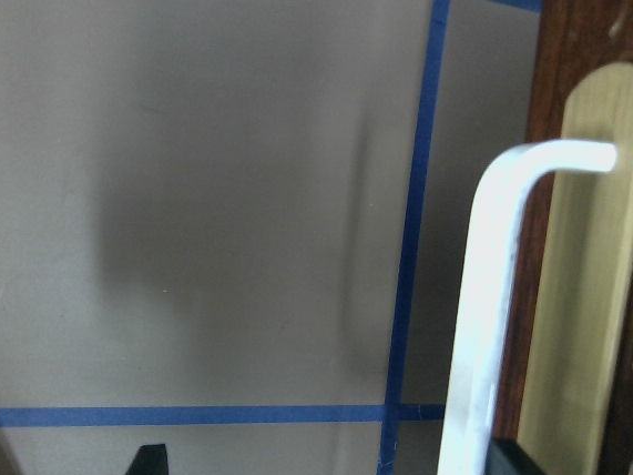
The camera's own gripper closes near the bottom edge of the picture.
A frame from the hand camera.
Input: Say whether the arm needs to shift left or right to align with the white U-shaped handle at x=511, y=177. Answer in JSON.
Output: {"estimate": "right"}
